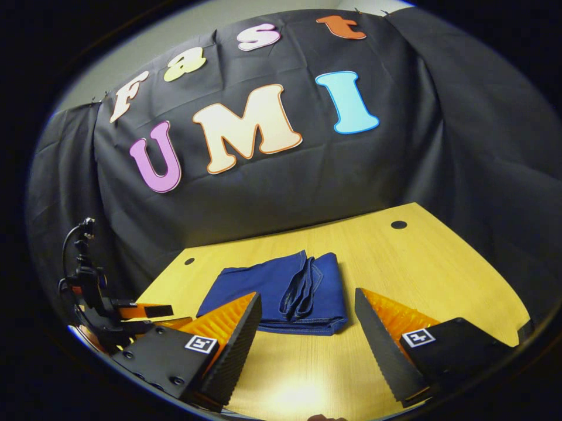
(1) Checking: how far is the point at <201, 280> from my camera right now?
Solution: Maybe 56 cm.
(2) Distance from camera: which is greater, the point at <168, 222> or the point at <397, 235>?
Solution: The point at <168, 222> is the farther one.
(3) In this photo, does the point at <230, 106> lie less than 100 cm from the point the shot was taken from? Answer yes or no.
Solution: Yes.
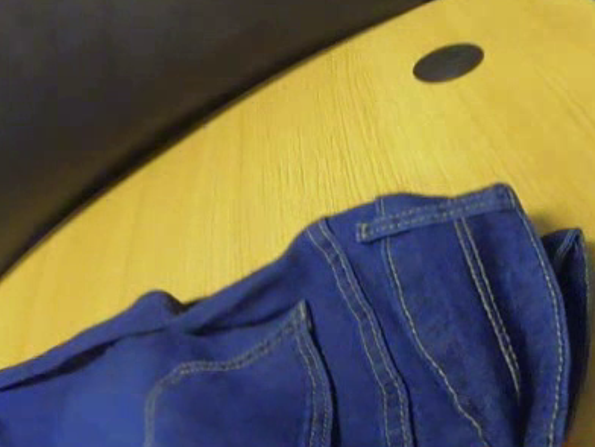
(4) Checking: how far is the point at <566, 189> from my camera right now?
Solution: Maybe 22 cm.
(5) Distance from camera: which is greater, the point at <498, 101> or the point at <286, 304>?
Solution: The point at <498, 101> is the farther one.
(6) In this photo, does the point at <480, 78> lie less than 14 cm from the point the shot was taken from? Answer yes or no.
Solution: No.
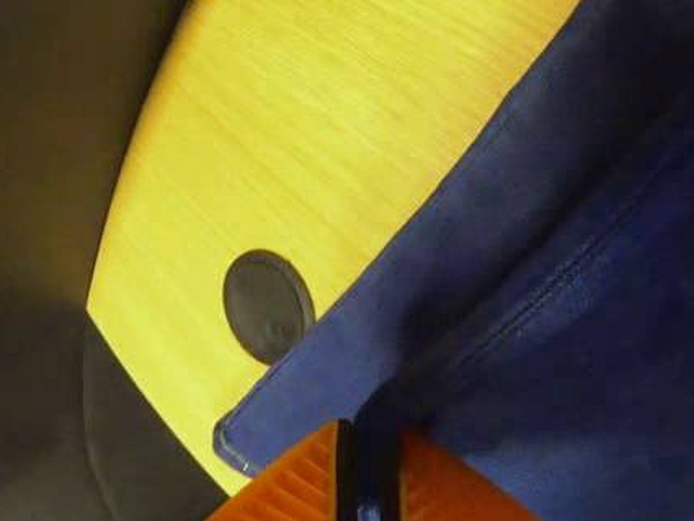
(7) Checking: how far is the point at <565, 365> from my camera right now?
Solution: Maybe 12 cm.
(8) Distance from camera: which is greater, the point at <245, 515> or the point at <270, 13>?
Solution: The point at <270, 13> is the farther one.
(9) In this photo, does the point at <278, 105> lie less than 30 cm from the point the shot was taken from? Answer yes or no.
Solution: Yes.
